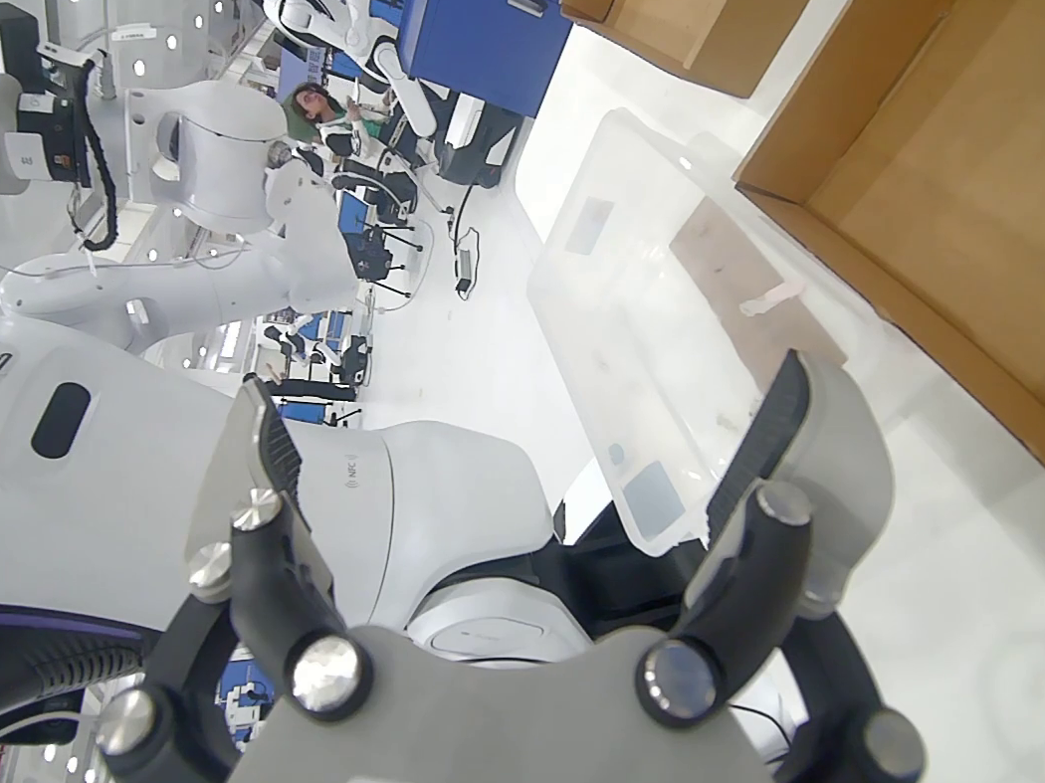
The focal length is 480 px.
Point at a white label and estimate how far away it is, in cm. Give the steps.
Pixel: (25, 150)
Endpoints: (21, 133), (32, 179)
Apparent size = √((32 - 21)² + (179 - 133)²) = 47 px
Actual size ≈ 2.9 cm
Depth = focal length · actual size / apparent size = 480 · 2.9 / 47 = 29.6 cm
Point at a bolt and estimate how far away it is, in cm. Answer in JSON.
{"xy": [126, 719], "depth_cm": 6.1}
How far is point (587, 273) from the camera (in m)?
0.507
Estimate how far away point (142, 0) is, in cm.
417.8
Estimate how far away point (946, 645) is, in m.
0.232
